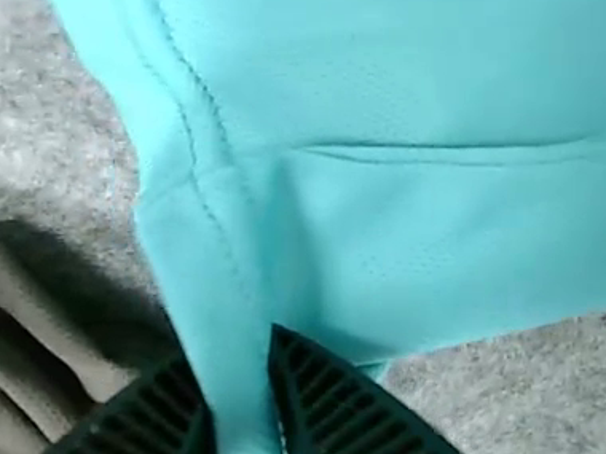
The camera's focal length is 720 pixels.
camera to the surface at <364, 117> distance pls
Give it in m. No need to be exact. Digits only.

0.13

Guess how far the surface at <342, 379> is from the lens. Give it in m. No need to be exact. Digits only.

0.11

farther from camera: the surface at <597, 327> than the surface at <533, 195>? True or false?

True

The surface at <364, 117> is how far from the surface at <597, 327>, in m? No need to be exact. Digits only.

0.08

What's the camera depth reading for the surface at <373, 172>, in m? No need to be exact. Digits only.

0.14

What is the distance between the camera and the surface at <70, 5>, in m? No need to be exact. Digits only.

0.13

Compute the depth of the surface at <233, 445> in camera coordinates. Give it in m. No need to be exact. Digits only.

0.12

